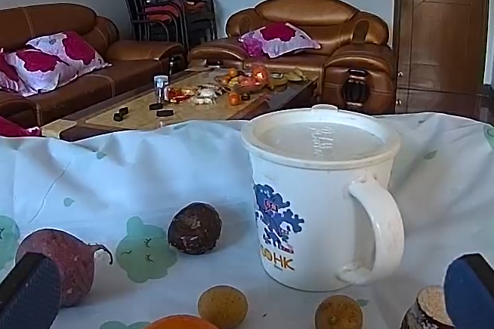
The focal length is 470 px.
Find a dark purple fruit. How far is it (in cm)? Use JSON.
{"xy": [193, 231], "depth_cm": 31.9}
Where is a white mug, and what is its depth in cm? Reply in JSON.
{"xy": [328, 221], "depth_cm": 26.1}
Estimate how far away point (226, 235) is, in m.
0.35
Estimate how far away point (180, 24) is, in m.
3.96
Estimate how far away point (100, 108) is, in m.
1.90
